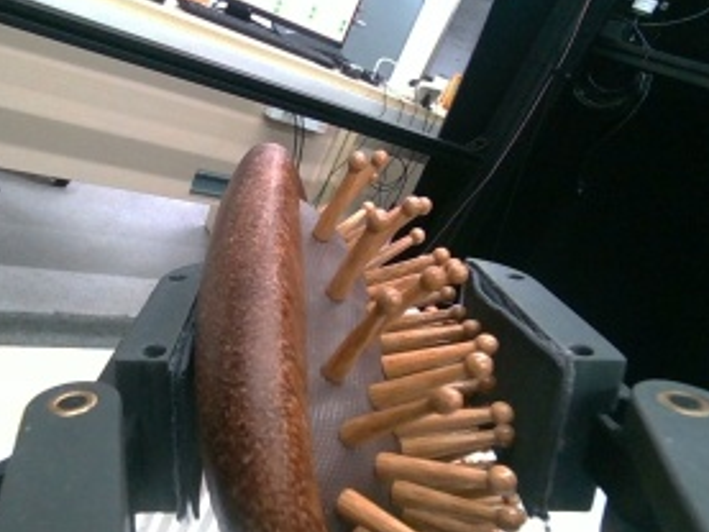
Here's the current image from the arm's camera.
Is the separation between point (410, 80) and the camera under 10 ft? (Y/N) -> Y
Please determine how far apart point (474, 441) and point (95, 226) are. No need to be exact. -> 6 ft
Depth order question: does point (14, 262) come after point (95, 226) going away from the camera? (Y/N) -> N
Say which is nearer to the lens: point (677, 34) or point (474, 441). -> point (474, 441)
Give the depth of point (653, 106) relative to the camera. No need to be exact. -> 4 ft
